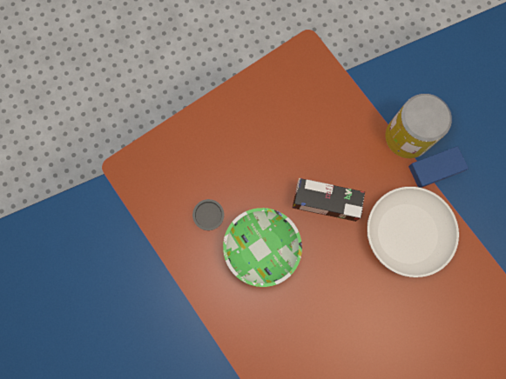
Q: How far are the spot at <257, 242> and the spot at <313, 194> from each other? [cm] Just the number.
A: 11.6
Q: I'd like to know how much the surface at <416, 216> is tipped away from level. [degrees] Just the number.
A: 0
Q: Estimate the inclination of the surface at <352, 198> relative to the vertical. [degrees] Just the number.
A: 90
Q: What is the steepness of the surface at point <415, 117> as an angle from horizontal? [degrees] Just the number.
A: 0
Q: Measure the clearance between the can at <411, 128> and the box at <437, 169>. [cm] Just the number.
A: 0.8
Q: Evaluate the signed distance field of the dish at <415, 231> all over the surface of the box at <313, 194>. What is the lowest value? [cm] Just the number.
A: 1.4
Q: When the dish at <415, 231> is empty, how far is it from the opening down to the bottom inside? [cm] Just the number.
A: 3.0
